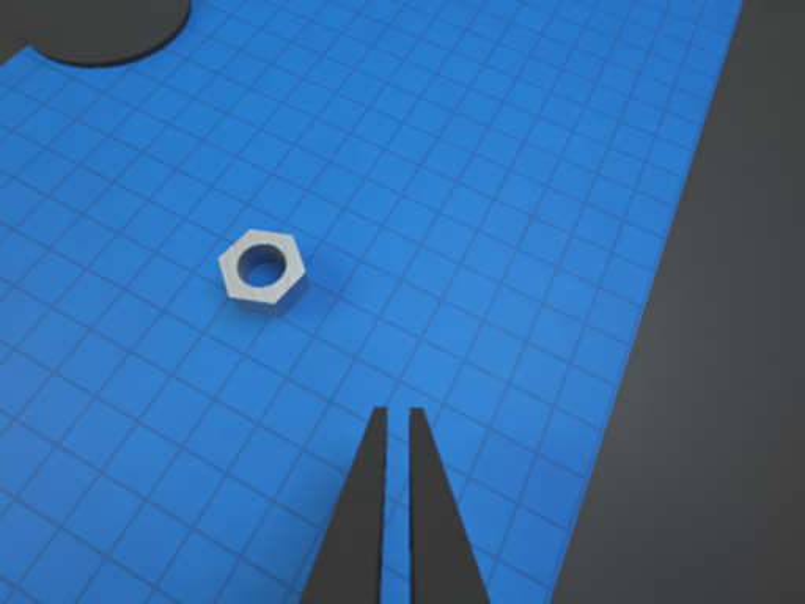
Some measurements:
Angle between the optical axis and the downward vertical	22°
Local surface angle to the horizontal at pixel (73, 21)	0°
